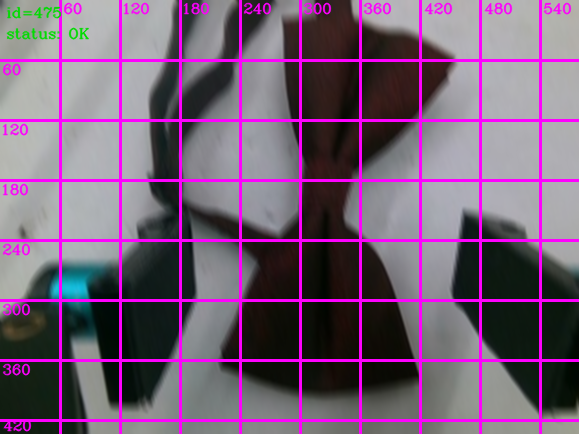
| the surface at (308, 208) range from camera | 116 mm |
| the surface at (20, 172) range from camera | 146 mm |
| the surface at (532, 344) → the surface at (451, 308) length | 54 mm |
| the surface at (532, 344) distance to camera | 73 mm |
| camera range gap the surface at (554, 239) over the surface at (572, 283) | 64 mm |
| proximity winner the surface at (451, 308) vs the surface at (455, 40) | the surface at (451, 308) |
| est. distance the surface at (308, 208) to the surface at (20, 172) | 112 mm |
